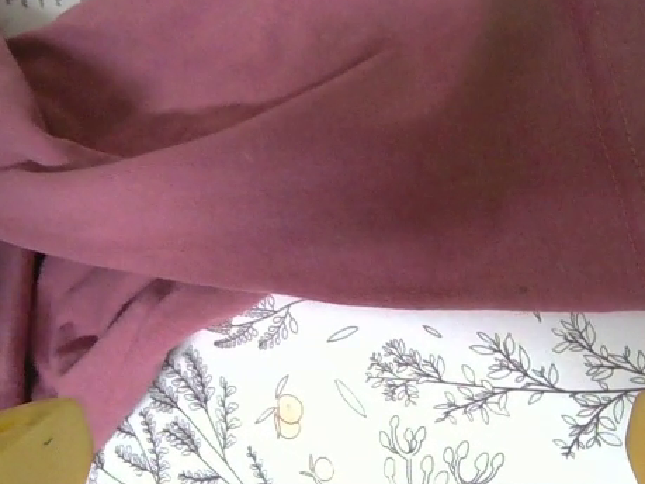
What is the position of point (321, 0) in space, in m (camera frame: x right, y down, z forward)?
(0.000, -0.078, 0.173)

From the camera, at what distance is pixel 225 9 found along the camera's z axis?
0.19 m

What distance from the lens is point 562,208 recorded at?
13.8cm

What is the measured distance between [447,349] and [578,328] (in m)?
0.04

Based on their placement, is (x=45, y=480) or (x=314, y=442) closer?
(x=45, y=480)

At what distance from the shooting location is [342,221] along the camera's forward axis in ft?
0.50

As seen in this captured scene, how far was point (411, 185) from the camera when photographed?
0.489 ft

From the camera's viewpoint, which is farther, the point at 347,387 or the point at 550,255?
the point at 347,387

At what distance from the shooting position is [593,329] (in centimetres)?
13.4

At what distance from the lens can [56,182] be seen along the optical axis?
0.17 m

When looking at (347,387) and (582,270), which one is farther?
(347,387)

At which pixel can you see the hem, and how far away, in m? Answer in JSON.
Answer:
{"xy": [630, 86], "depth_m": 0.134}

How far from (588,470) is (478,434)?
1.07 inches

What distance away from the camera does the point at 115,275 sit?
0.668 feet

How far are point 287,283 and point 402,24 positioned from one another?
0.08 m

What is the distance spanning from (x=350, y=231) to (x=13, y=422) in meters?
0.09

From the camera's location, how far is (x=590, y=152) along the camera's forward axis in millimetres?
137

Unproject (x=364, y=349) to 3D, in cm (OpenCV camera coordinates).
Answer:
(1.3, 3.2, 16.4)
